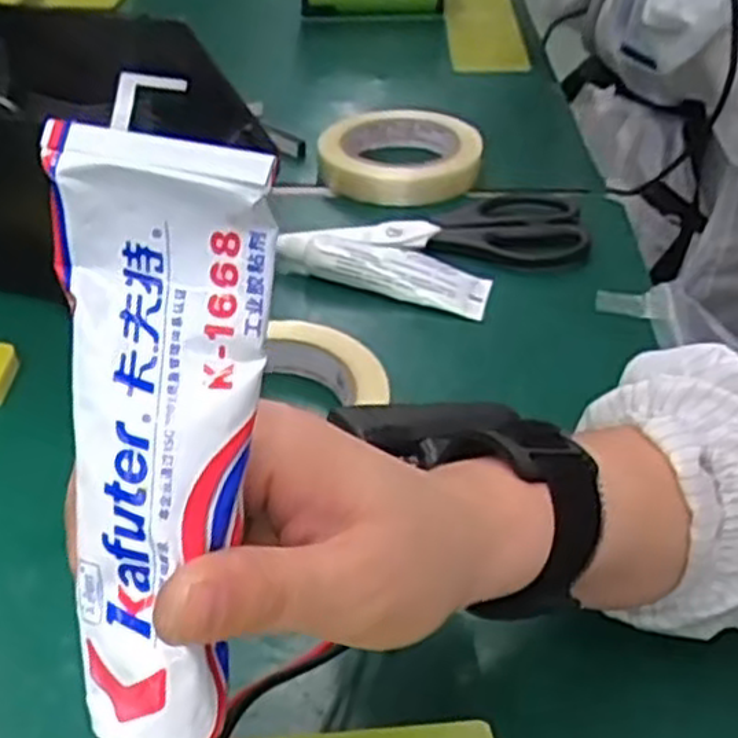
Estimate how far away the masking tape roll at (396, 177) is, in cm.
65.6
